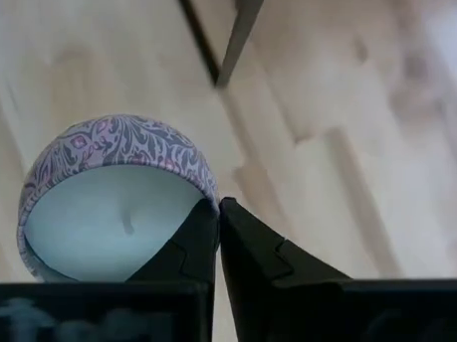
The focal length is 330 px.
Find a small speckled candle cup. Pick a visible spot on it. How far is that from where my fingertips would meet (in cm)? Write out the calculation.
Where the fingertips would meet: pixel (223, 216), depth: about 10.9 cm
Small speckled candle cup: pixel (119, 178), depth: about 10.7 cm
Forward = object depth - fingertip depth = 10.7 - 10.9 = -0.2 cm
Right of the fingertips: about -3.4 cm
Down from the fingertips: about -1.3 cm
Distance = sqrt(forward^2 + right^2 + down^2) = sqrt((-0.2)^2 + (-3.4)^2 + (-1.3)^2) = 3.6 cm
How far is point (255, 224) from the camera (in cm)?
8.5
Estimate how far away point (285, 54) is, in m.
0.278
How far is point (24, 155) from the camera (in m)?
0.280
